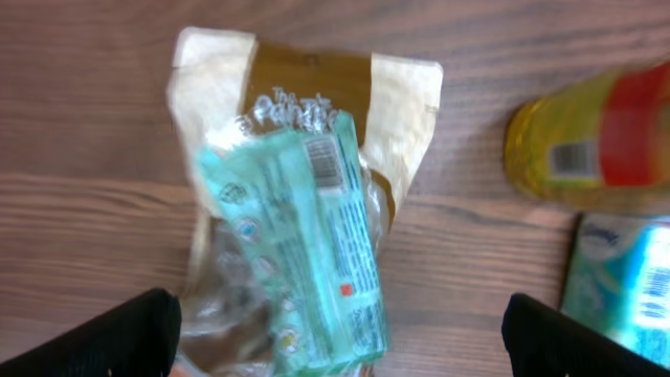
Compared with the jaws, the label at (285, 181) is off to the left.
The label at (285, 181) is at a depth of 0.16 m.
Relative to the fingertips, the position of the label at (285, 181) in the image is higher.
